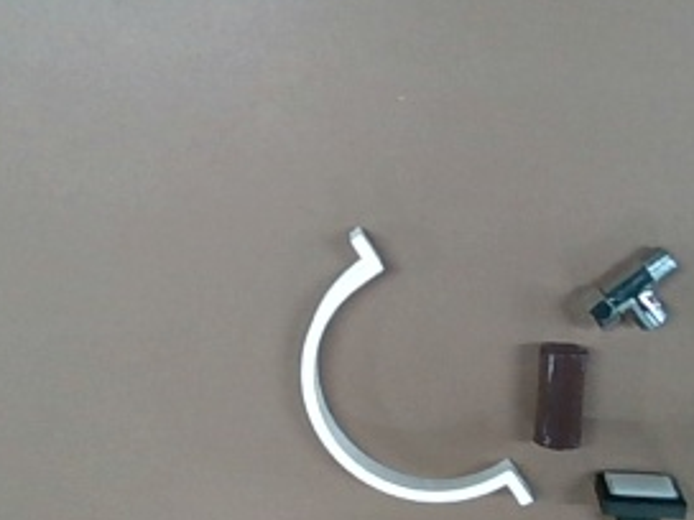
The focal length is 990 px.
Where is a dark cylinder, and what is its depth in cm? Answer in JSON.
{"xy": [557, 424], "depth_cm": 59.9}
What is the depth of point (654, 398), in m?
0.62
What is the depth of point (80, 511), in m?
0.66
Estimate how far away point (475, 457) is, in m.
0.64
